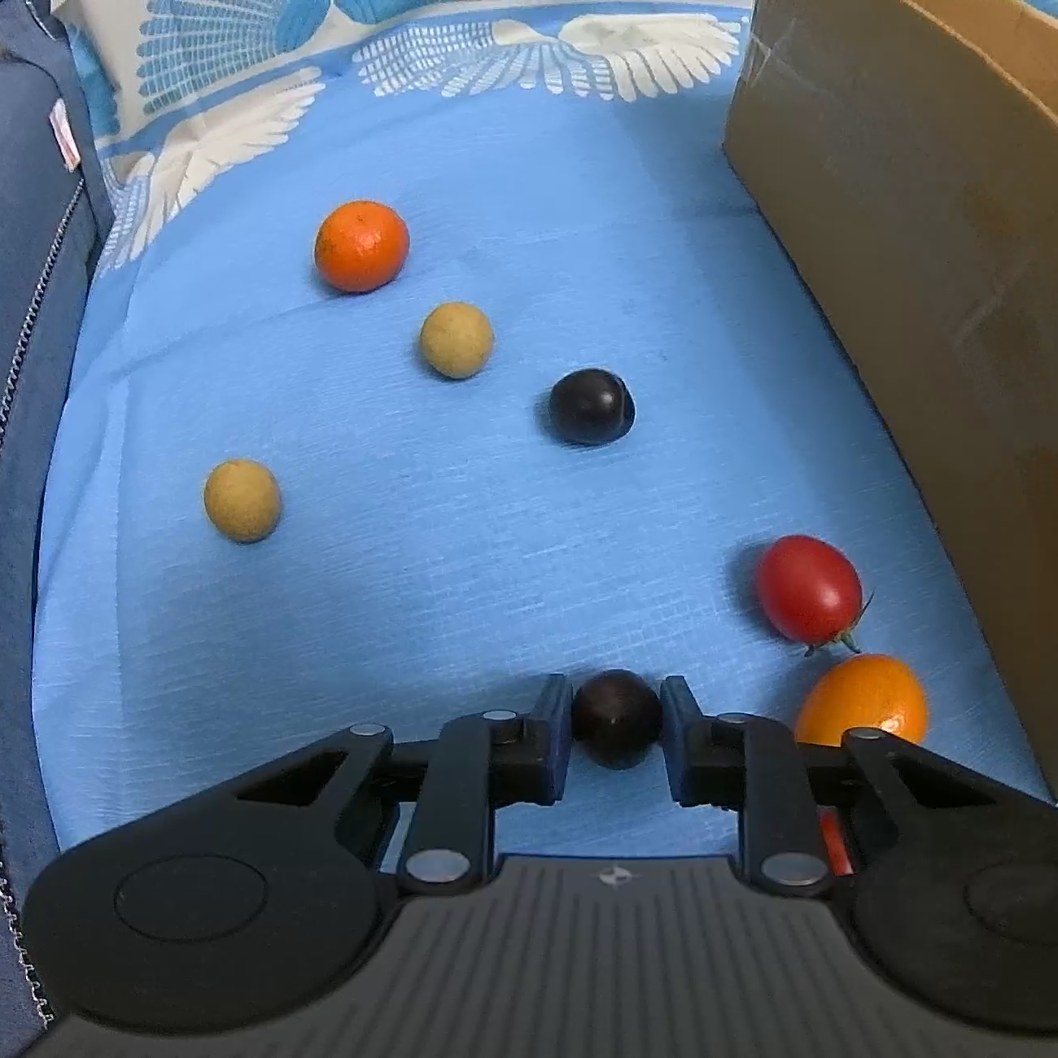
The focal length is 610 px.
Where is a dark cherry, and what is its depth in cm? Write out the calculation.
Location: (617, 717)
Endpoints: (616, 671), (616, 766)
Span in the image = 766 - 671 = 95 px
True span: about 2.3 cm
Distance from the camera = focal length * true span / span in the image = 610 * 2.3 / 95 = 14.8 cm
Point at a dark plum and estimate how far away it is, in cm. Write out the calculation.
Location: (592, 405)
Endpoints: (549, 421), (630, 394)
Span in the image = sqrt((630 - 549)^2 + (421 - 394)^2) = 85 px
True span: about 2.8 cm
Distance from the camera = focal length * true span / span in the image = 610 * 2.8 / 85 = 20.1 cm
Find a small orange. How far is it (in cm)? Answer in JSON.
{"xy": [360, 245], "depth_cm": 19.9}
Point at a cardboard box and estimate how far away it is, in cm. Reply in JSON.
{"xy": [1003, 367], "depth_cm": 14.8}
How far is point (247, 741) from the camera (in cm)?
15.8
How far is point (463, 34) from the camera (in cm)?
29.4
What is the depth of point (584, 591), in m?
0.185
